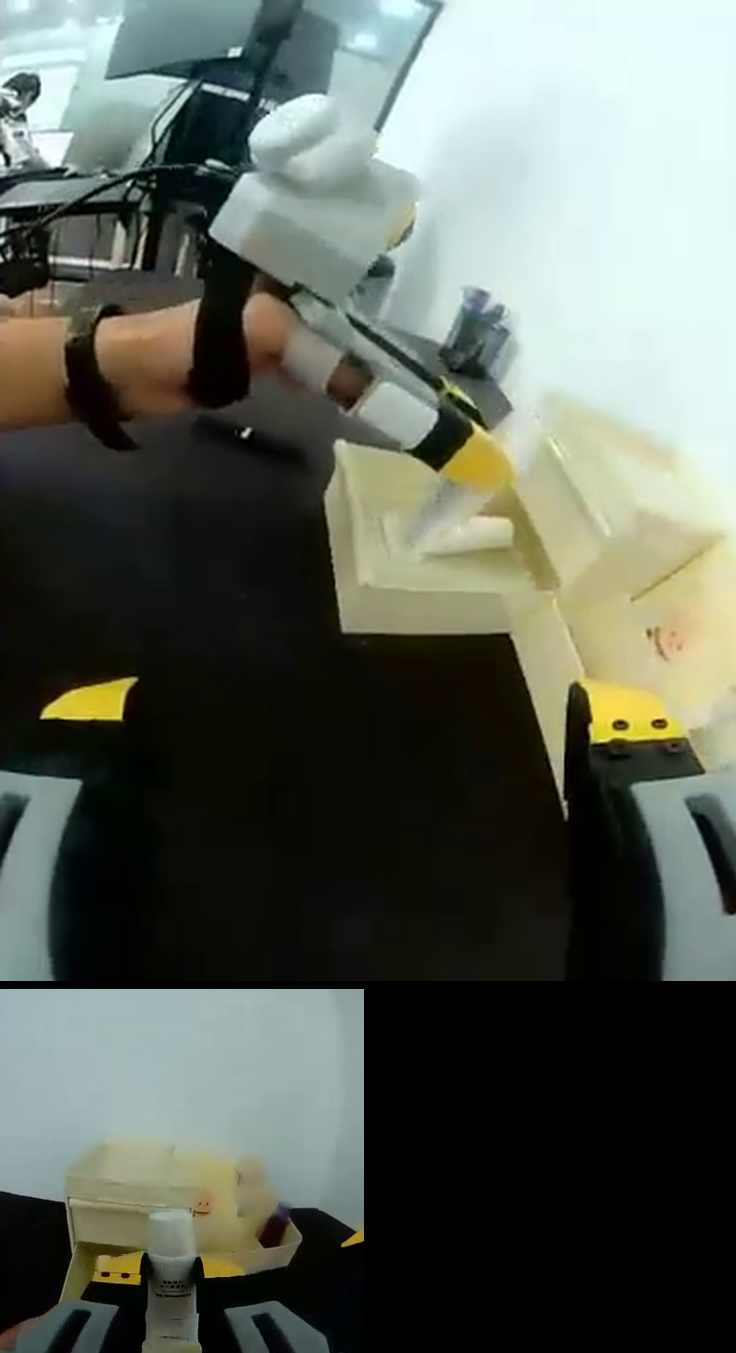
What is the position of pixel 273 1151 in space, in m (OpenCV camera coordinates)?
(0.236, -0.049, 0.465)

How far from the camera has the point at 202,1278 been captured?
84mm

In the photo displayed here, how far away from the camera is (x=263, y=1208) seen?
0.364 m

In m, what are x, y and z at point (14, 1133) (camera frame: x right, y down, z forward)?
(-0.356, -0.077, 0.299)

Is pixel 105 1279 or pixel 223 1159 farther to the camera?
pixel 223 1159

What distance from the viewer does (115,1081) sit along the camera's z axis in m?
0.327

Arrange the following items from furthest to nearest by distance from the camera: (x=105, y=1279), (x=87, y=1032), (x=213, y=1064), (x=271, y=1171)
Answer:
(x=271, y=1171) > (x=213, y=1064) > (x=87, y=1032) > (x=105, y=1279)

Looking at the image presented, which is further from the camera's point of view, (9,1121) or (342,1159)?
(342,1159)

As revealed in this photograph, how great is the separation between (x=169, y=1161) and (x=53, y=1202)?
282 millimetres

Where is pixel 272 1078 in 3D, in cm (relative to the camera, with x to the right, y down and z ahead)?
(22.2, -22.2, 40.0)

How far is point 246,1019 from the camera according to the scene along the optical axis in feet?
1.110

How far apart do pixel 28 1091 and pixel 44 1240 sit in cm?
29.1

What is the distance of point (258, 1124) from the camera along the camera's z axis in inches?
16.90

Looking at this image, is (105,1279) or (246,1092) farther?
(246,1092)

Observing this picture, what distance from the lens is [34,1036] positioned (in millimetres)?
243

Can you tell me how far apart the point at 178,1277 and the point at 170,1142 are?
31.5 cm

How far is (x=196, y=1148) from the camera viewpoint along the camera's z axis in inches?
16.16

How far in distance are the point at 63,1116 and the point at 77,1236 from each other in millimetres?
251

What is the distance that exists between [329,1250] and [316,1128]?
352 millimetres

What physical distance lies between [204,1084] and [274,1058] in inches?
8.20

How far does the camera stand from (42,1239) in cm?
24.5

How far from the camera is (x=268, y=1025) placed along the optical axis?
0.353 metres

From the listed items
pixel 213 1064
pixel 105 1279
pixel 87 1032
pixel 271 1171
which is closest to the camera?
pixel 105 1279
